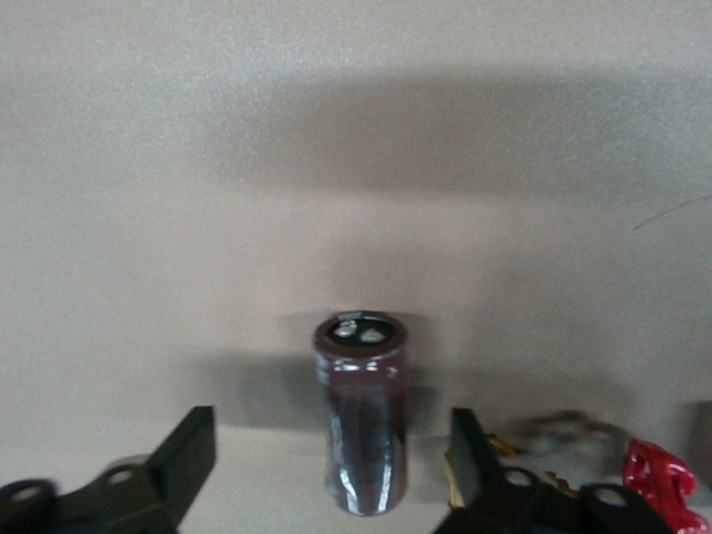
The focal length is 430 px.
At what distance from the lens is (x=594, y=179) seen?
12.8cm

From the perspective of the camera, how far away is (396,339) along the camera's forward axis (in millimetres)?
133

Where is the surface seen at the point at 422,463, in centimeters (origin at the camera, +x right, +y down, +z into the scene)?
(2.5, 7.5, 16.8)

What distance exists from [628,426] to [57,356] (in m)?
0.215

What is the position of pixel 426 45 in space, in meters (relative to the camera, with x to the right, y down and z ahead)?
(0.019, -0.063, 0.120)

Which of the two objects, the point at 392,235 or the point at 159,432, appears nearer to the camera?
the point at 392,235

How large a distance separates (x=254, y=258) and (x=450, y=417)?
9.1 cm

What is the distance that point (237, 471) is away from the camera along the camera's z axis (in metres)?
0.177

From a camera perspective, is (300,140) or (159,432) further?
(159,432)

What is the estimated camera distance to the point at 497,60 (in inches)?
4.72

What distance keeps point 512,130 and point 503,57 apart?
0.020 metres

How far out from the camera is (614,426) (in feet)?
0.510

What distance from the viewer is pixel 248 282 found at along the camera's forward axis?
14.8 centimetres

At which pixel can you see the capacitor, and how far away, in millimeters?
(362,417), 131 millimeters

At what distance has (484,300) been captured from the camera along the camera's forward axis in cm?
14.4

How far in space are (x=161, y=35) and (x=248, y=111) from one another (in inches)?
1.26

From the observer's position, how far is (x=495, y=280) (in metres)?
0.141

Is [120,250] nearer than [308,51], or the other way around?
[308,51]
